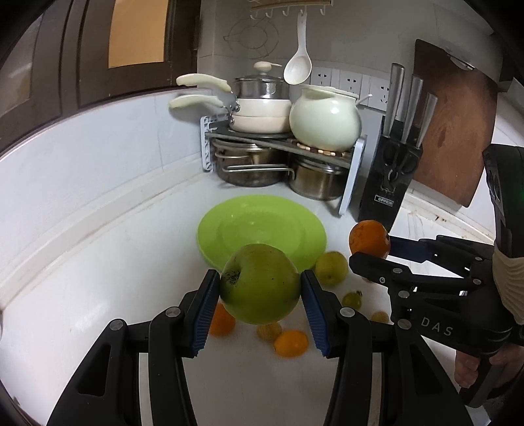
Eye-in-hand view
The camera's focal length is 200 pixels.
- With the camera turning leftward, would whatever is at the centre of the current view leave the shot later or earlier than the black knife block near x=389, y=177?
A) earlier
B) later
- B)
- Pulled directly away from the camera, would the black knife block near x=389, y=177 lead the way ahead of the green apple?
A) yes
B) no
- A)
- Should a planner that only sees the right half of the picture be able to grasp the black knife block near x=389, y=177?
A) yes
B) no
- A)
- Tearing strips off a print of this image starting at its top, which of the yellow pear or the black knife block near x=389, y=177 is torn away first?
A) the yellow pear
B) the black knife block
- B)
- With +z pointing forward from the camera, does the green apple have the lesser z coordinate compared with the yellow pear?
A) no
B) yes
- B)
